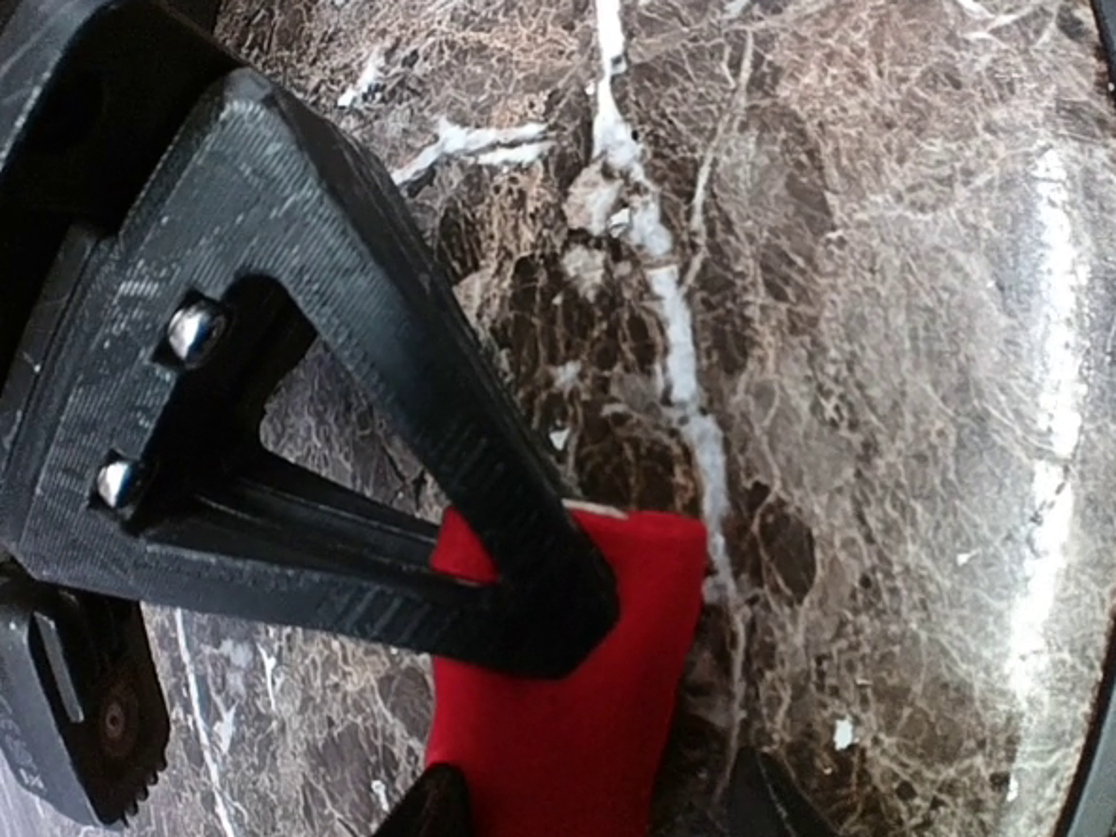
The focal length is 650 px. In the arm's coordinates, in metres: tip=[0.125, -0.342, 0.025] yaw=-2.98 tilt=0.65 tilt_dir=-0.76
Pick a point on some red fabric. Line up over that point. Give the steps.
Red fabric: pixel (558, 758)
Going straight down, the gripper lands at: (601, 783)
Gap right in the image ≈ -0.005 m
Gap up in the image ≈ 0.006 m
Image right, in the arm's axes = (cos(yaw), sin(yaw)) = (cos(-2.98), sin(-2.98)) = (-0.987, -0.161)
Image up, in the arm's axes = (-sin(yaw), cos(yaw)) = (0.161, -0.987)
Move = gap right * image right + gap up * image up = -0.005 * (-0.987, -0.161) + 0.006 * (0.161, -0.987) = (0.006, -0.005) m
Goal = tip + move = (0.125, -0.342) + (0.006, -0.005) = (0.131, -0.347) m
Distance to move = sqrt(0.006^2 + (-0.005)^2) = 0.008 m
Lined up before moving (within 0.02 m)? 0.008 < 0.02, so yes
